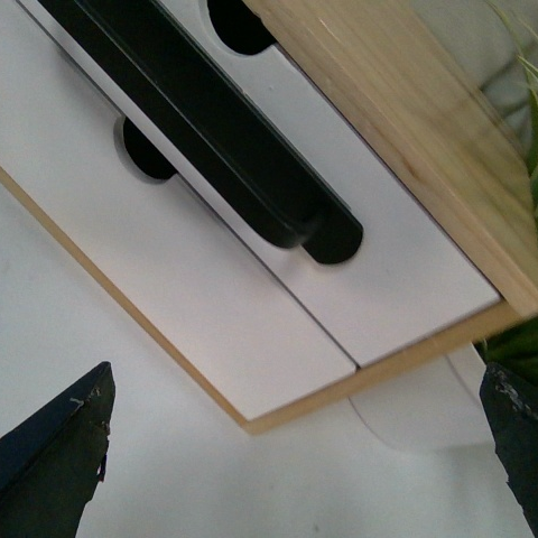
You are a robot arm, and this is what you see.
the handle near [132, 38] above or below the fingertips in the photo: above
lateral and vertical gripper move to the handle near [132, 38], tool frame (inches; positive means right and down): (-2.2, -2.5)
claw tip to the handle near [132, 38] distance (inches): 5.7
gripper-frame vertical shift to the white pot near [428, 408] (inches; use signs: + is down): 7.4
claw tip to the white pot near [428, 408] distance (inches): 11.1
